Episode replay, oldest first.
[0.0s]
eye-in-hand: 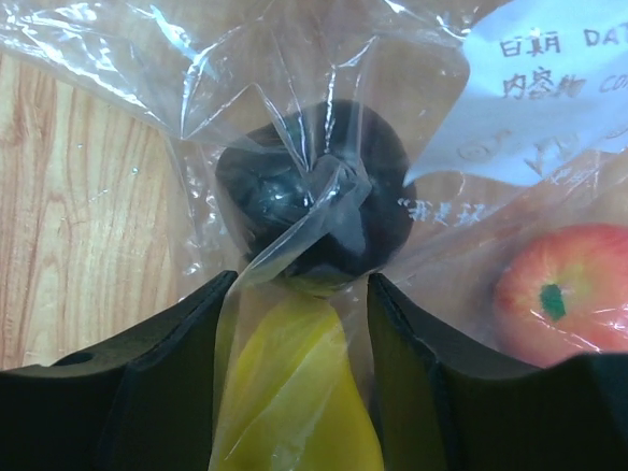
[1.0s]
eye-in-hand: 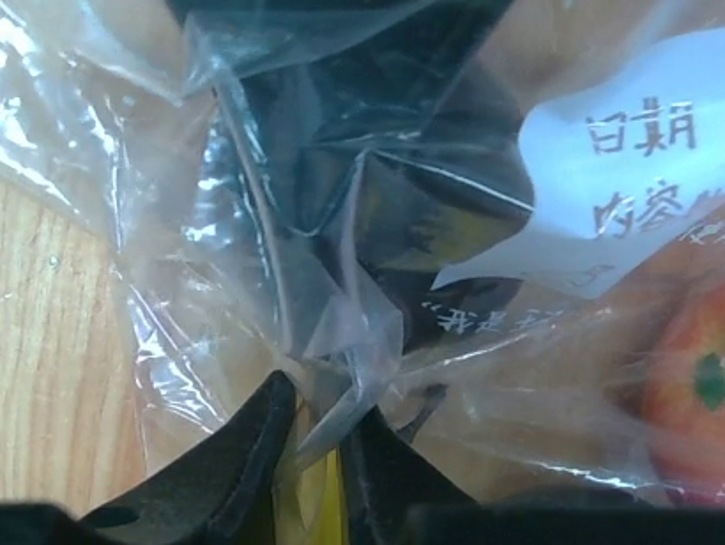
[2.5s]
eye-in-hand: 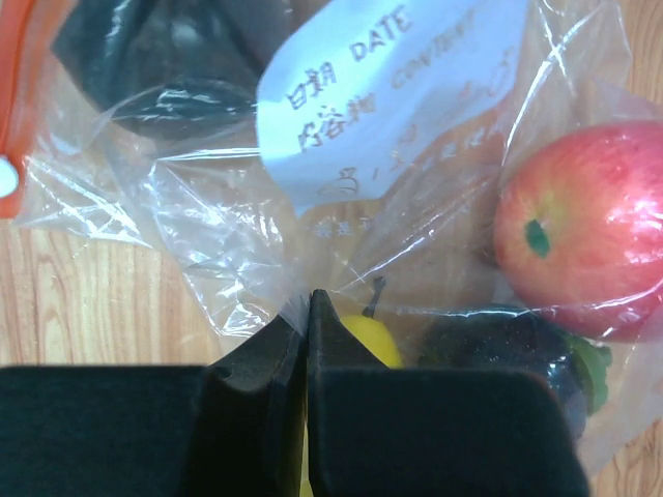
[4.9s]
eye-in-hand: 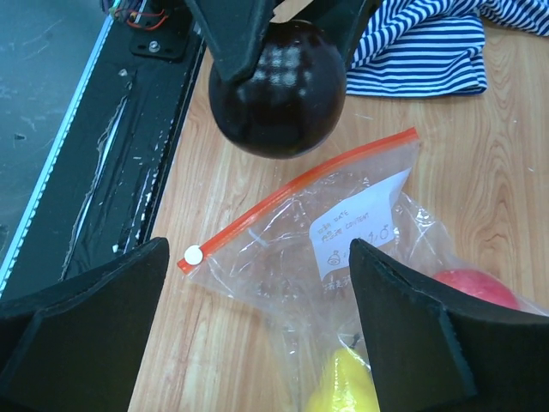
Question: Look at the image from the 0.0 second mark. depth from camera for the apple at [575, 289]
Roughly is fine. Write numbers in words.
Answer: Fifteen centimetres.

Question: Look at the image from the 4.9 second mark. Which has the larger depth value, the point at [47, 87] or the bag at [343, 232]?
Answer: The point at [47, 87].

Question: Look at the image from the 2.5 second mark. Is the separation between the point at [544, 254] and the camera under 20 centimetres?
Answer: Yes.

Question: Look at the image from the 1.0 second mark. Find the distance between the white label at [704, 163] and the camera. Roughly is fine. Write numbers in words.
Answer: Nine centimetres.

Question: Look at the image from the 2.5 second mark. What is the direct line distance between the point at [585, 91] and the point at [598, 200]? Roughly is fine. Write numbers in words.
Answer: Seven centimetres.

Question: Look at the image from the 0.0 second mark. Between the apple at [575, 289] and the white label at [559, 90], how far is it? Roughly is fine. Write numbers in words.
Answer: Nine centimetres.

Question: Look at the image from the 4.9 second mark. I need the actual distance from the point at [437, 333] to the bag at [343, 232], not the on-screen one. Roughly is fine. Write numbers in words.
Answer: Nineteen centimetres.

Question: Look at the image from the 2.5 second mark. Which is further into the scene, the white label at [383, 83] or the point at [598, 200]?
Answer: The point at [598, 200].

